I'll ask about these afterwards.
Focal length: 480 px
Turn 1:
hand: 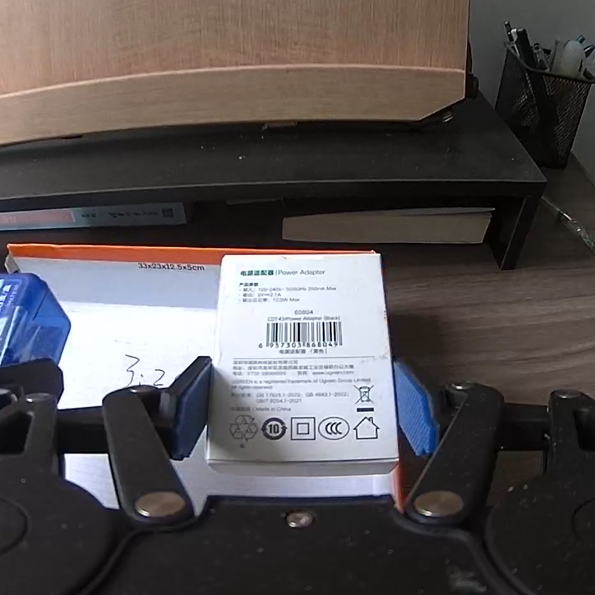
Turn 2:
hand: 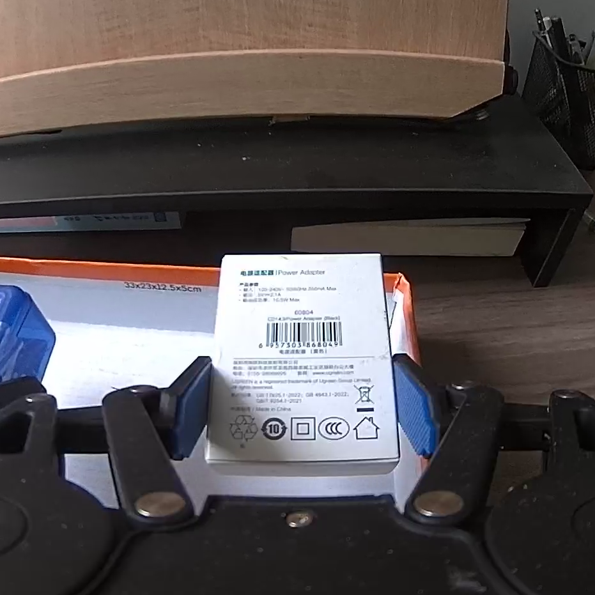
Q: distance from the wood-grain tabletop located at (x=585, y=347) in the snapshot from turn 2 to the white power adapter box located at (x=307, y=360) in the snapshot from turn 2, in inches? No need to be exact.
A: approx 8 inches
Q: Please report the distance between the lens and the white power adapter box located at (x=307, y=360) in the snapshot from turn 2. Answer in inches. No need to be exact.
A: It's about 5 inches away.
